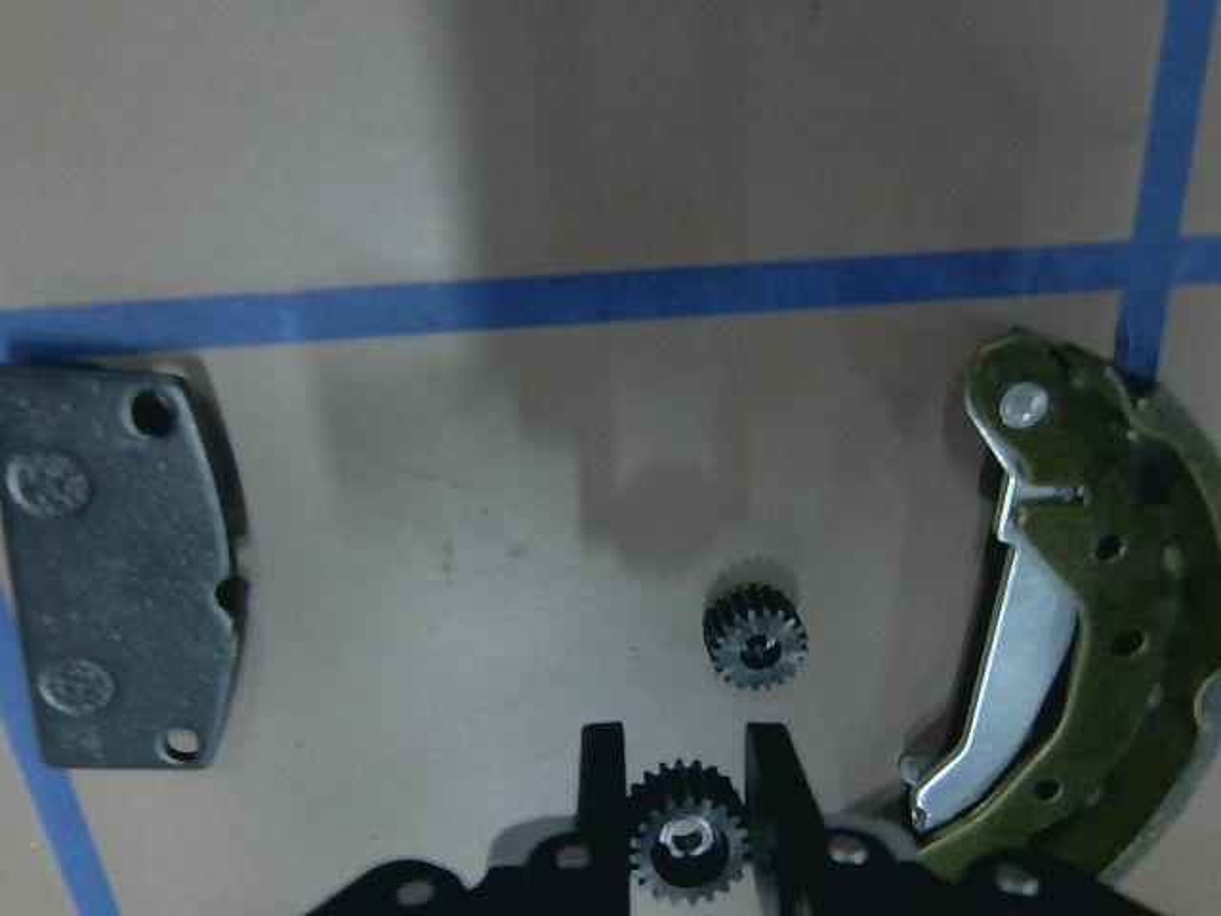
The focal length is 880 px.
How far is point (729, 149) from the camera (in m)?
0.157
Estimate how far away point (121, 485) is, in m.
0.159
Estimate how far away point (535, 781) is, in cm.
20.7
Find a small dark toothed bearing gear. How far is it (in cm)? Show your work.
Position in the image: (756, 640)
Edges: (733, 590), (776, 684)
Span in pixels = sqrt((776 - 733)^2 + (684 - 590)^2) = 103 px
Actual span ≈ 2.2 cm
Depth = focal length * actual span / span in pixels = 880 * 2.2 / 103 = 18.8 cm
